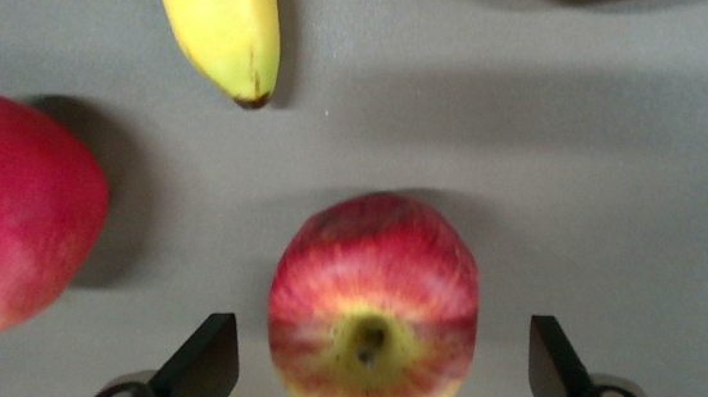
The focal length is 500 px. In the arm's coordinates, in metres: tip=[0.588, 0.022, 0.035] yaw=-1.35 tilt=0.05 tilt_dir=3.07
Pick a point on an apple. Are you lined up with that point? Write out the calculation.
Apple: at (372, 310)
Where the gripper would land: (383, 342)
Gap right in the image ≈ 0.000 m
Gap up in the image ≈ 0.023 m
Image right, in the arm's axes = (cos(yaw), sin(yaw)) = (cos(-1.35), sin(-1.35)) = (0.219, -0.976)
Image up, in the arm's axes = (-sin(yaw), cos(yaw)) = (0.976, 0.219)
Move = gap right · image right + gap up · image up = 0.000 · (0.219, -0.976) + 0.023 · (0.976, 0.219) = (0.022, 0.005) m
New position = tip + move = (0.588, 0.022) + (0.022, 0.005) = (0.610, 0.027) m
Length of the move = √(0.022² + 0.005²) = 0.023 m
Lined up (within 0.02 m)? 0.023 ≥ 0.02, so no
